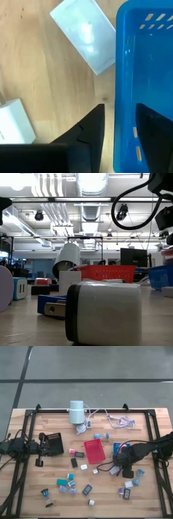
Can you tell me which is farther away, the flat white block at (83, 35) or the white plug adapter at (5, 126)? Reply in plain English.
the white plug adapter
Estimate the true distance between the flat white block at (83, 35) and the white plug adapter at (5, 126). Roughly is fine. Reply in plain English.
11 centimetres
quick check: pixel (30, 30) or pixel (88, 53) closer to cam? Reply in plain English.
That's pixel (88, 53).
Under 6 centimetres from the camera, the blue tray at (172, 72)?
Nope
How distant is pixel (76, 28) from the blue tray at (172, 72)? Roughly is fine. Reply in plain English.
About 9 centimetres, straight-line.
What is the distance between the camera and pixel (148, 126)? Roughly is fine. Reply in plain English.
Roughly 8 centimetres from the viewpoint.
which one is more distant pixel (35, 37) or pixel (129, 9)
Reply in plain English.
The more distant is pixel (35, 37).
